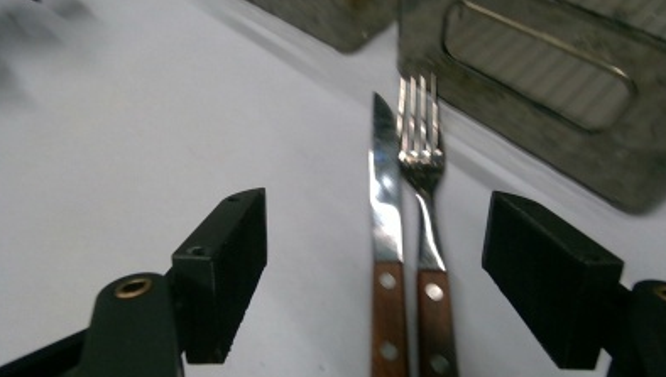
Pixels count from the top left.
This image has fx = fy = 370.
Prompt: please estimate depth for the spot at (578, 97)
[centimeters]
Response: Looks like 19.6 cm.

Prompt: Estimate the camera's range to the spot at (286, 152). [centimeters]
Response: I'd say 20.8 cm.

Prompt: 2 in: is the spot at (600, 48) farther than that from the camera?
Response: yes

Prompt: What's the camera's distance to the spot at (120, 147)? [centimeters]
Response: Depth: 23.0 cm.

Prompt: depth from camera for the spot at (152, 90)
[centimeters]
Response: Approximately 25.6 cm.

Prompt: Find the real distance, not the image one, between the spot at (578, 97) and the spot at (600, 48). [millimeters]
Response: Best guess: 81 mm.

